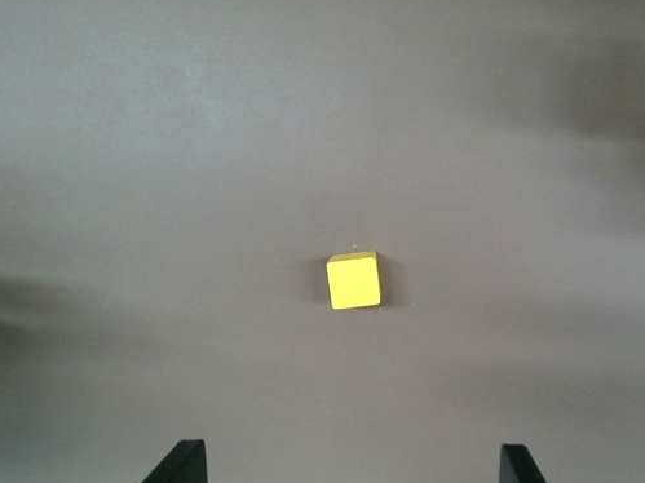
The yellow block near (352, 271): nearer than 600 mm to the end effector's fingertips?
yes
